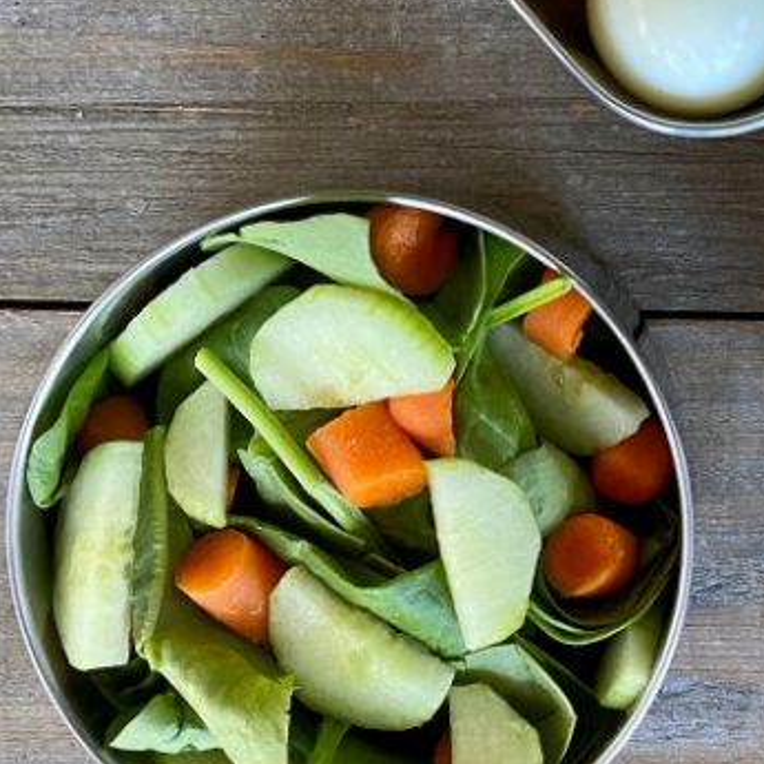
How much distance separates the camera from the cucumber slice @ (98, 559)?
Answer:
47.7cm
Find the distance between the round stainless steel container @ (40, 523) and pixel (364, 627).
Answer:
6.7cm
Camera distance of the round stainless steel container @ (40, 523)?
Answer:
48.5cm
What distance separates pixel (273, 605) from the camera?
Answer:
47.6cm
